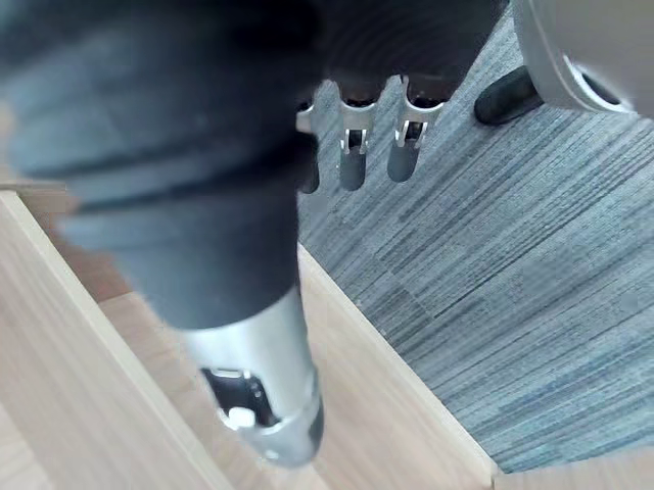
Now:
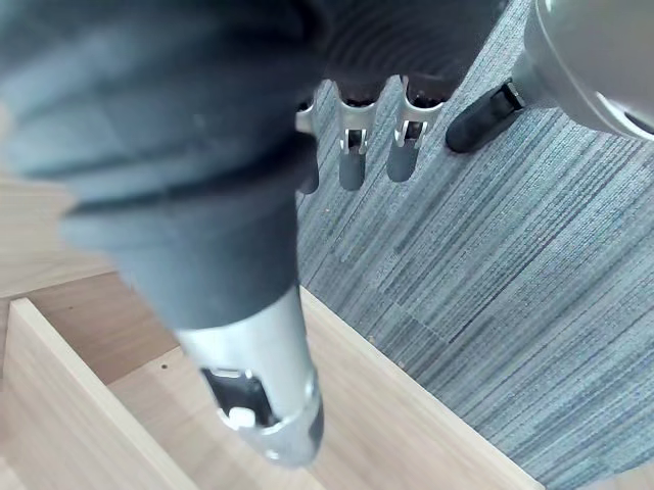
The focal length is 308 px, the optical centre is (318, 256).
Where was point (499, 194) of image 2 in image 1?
[516, 174]
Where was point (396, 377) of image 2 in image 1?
[377, 343]
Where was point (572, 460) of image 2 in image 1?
[530, 445]
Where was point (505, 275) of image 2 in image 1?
[504, 258]
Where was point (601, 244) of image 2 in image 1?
[605, 241]
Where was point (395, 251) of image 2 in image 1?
[399, 219]
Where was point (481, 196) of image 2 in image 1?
[498, 174]
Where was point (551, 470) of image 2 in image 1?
[507, 450]
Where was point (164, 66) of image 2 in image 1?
on the gripper
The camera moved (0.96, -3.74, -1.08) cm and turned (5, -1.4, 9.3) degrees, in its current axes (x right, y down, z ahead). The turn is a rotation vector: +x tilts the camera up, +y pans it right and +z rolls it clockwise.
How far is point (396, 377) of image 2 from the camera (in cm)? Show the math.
In image 1: (377, 343)
Lens distortion: small
Corrected for the turn = (377, 343) rotated by (-5, 1.4, -9.3) degrees = (403, 361)
Disparity in y = 361 - 377 = -16 px
Pixels from centre = 361 - 256 = 105 px
Depth = (focal length * move down - pixels from centre * move ahead) / disparity = (308 * (-3.74) - 105 * (-1.08)) / (-16) = (-1151.92 - (-113.4)) / (-16) = -1038.52 / (-16) = 64.9 cm
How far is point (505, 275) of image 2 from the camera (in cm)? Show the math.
In image 1: (504, 258)
Lens distortion: small
Corrected for the turn = (504, 258) rotated by (-5, 1.4, -9.3) degrees = (514, 254)
Disparity in y = 254 - 275 = -21 px
Pixels from centre = 254 - 256 = -2 px
Depth = (focal length * move down - pixels from centre * move ahead) / disparity = (308 * (-3.74) - (-2) * (-1.08)) / (-21) = (-1151.92 - 2.16) / (-21) = -1154.08 / (-21) = 55.0 cm
